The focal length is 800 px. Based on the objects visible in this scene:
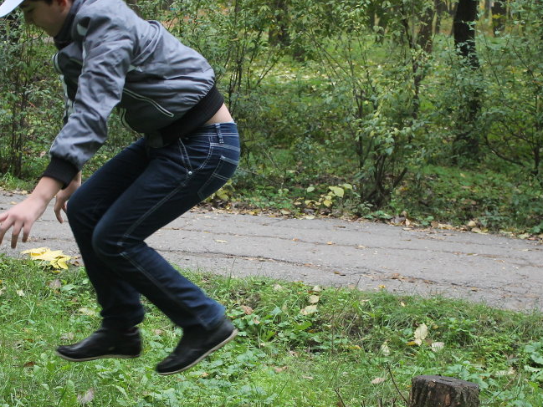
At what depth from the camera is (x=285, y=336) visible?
6.17m

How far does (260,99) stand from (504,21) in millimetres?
3453

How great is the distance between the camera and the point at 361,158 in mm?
11118

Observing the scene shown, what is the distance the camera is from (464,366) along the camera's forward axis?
561 cm

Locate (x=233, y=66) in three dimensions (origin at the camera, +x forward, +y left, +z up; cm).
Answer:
(1120, 54, 193)

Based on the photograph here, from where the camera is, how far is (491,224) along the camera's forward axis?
35.3ft

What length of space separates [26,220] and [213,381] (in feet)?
8.01

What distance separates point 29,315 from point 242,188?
18.3ft

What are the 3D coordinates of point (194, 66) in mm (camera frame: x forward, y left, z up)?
(3620, 351, 624)

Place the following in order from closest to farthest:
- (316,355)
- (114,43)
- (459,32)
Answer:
(114,43) → (316,355) → (459,32)

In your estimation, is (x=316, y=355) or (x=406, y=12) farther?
(x=406, y=12)

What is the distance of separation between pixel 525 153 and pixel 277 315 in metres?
5.98

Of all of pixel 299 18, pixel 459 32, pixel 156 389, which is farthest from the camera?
pixel 459 32

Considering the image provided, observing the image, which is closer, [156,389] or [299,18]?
[156,389]

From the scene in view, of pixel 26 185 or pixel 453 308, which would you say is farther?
pixel 26 185

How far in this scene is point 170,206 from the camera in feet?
12.0

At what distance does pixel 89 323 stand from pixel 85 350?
2.20 m

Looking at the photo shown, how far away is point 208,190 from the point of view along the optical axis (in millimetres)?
3787

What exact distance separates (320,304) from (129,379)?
217cm

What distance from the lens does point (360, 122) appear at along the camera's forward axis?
10.7 metres

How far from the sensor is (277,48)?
11076 millimetres

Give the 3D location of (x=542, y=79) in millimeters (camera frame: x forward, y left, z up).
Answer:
(10333, -3436, 1576)

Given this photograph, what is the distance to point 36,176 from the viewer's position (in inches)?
459
